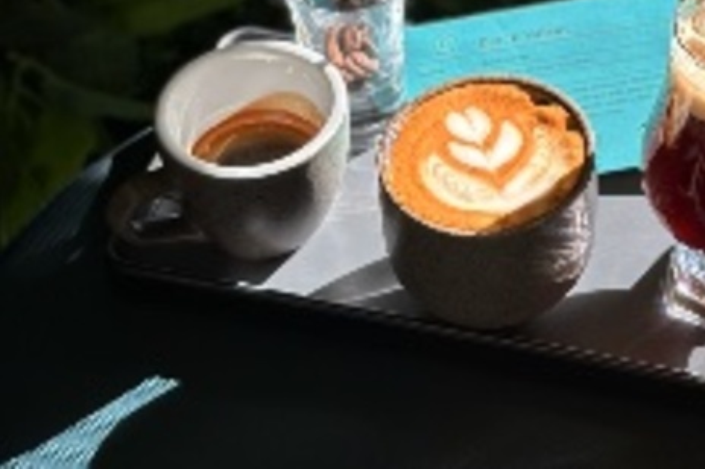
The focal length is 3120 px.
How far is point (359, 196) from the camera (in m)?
1.31
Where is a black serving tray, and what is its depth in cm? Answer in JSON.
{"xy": [562, 333], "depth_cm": 123.5}
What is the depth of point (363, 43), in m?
1.33
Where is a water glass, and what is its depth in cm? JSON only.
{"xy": [353, 18], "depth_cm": 132.6}
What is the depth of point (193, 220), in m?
1.26
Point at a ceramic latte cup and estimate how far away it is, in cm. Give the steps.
Pixel: (486, 201)
Edge pixels: (480, 328), (496, 79)
Apparent size = √((496 − 480)² + (328 − 79)²) = 250 px
Physical size ≈ 9.7 cm
Distance = focal length × physical size ÷ apparent size = 3120 × 9.7 ÷ 250 = 121.1 cm
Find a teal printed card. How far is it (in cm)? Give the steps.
Pixel: (565, 58)
Edge pixels: (404, 40), (666, 67)
Apparent size = √((666 − 404)² + (67 − 40)²) = 263 px
Physical size ≈ 11.4 cm
Distance = focal length × physical size ÷ apparent size = 3120 × 11.4 ÷ 263 = 135.2 cm
